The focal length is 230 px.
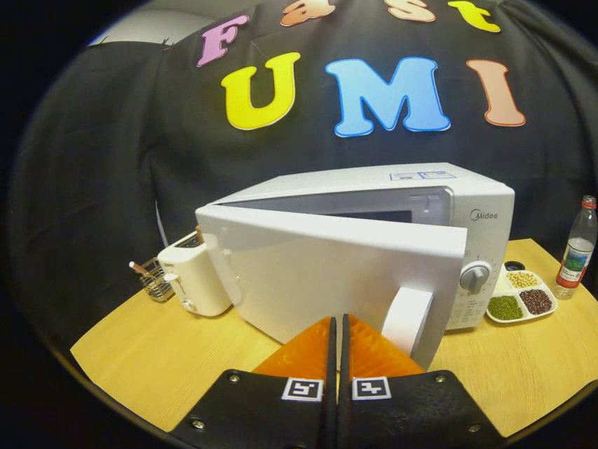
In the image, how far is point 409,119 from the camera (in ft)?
1.728

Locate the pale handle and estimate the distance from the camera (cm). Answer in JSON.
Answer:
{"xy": [407, 318], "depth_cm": 10.3}

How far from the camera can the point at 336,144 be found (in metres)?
0.630

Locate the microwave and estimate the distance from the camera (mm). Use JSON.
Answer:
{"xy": [378, 246], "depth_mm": 121}

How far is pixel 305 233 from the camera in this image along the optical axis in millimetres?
156

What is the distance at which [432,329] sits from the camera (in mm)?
118

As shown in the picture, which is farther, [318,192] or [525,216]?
[525,216]

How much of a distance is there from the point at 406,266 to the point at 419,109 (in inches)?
24.48

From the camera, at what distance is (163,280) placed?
0.531m

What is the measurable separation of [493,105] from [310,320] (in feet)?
2.544

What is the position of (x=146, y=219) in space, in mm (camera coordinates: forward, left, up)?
(871, 700, 29)

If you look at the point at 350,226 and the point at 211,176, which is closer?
the point at 350,226

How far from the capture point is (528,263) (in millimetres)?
299

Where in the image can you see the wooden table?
(168,365)

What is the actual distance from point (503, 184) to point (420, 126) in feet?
1.529

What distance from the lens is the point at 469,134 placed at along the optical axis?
471 millimetres

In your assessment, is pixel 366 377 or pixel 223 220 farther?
pixel 223 220

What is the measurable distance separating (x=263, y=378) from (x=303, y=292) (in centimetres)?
11.8

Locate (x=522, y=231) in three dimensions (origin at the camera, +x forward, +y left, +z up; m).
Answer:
(0.462, -0.688, -0.022)

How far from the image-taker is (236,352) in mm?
319
